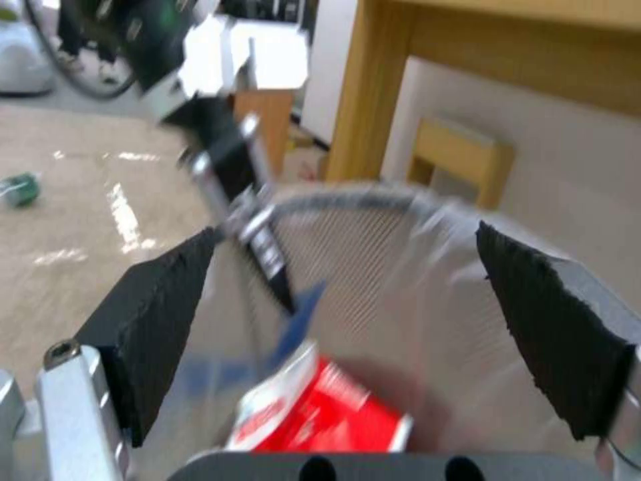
Query: For this image, determine the depth of point (420, 66).
Result: About 1.62 m from the camera.
Query: How far does the camera sit from point (531, 119)?
Result: That's 1.26 m.
Query: depth of point (330, 29)
Result: 2.24 m or so.
